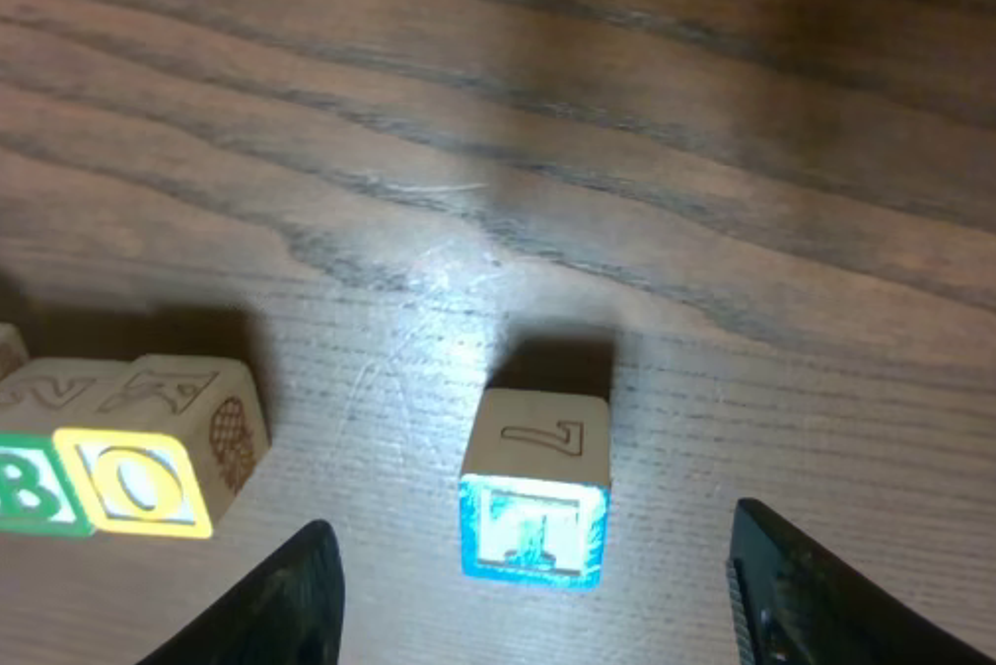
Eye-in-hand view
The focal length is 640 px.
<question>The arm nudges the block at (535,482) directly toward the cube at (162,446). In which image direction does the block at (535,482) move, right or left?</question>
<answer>Left</answer>
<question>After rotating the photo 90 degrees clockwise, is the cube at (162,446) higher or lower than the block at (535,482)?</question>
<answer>Higher</answer>
